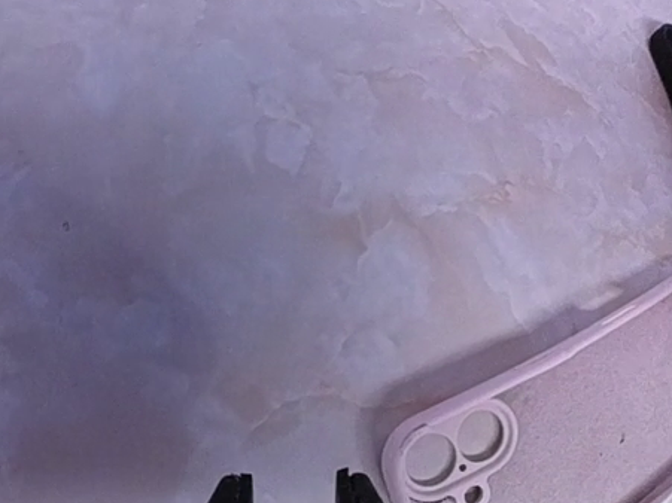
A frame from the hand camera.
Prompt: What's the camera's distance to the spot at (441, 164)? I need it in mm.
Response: 172 millimetres

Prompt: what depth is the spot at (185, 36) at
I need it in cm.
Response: 16.0 centimetres

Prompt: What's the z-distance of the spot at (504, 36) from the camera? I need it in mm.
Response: 193 millimetres

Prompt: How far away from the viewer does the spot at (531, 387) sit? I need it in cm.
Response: 16.2 centimetres

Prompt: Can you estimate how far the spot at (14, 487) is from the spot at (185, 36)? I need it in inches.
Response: 5.9 inches

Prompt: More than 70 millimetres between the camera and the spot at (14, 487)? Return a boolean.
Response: true

